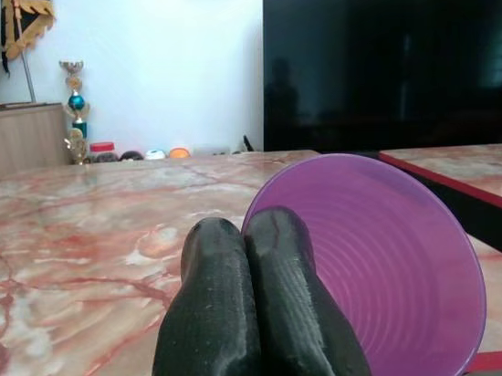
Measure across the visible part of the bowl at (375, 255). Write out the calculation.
Actual span ≈ 7.6 cm
Edges: (299, 162), (466, 367)
Span in the image = sqrt((466 - 299)^2 + (367 - 162)^2) = 264 px
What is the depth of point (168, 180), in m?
0.83
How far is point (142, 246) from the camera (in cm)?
48.9
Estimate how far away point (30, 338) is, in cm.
32.1
